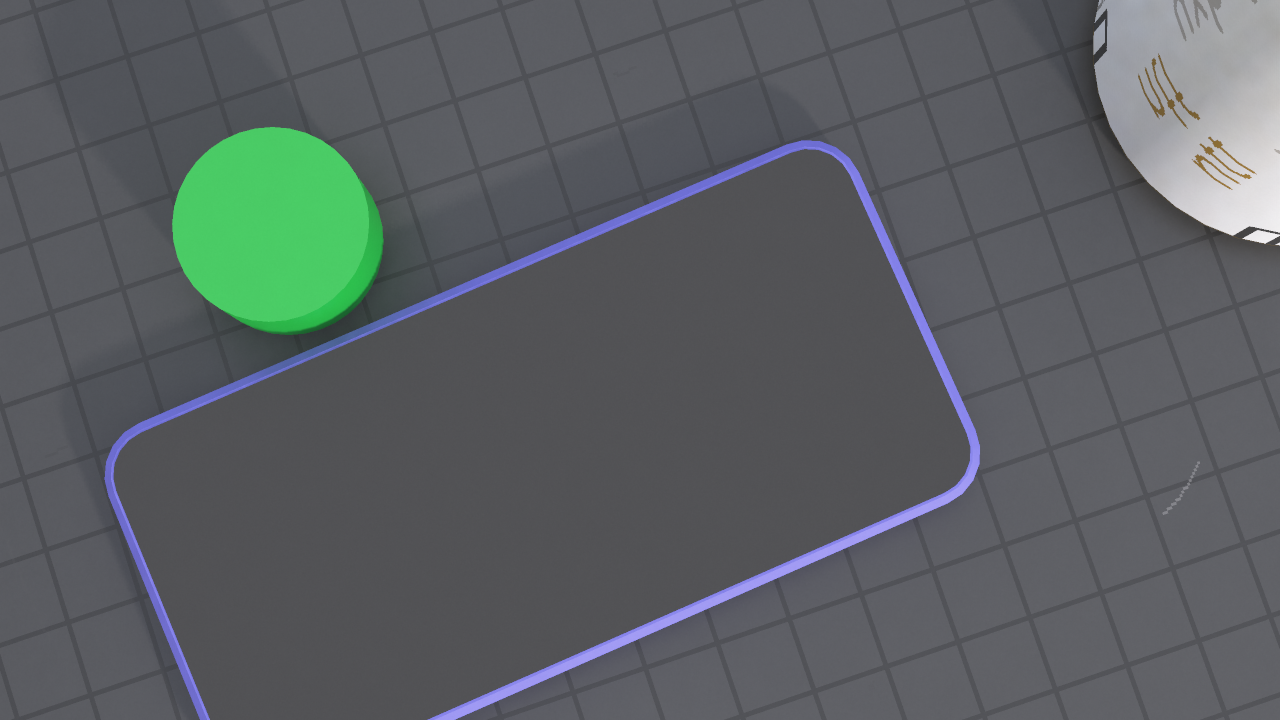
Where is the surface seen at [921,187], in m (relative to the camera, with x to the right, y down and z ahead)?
(0.053, -0.033, 0.399)

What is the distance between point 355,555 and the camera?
384 millimetres

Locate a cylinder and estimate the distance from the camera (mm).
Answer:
(278, 231), 377 mm

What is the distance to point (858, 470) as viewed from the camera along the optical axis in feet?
1.263

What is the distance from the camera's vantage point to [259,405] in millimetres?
386

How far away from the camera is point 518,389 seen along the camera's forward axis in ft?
1.268

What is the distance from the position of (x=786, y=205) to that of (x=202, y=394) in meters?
0.114

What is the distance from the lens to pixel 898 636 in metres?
0.390

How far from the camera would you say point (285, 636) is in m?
0.382

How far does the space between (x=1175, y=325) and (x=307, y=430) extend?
0.162m

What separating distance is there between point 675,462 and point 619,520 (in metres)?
0.015

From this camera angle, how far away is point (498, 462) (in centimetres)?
38.5

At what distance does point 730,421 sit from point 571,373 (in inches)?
1.20

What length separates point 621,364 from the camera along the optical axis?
1.270ft

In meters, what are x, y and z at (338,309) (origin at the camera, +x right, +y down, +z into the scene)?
(-0.055, -0.009, 0.387)
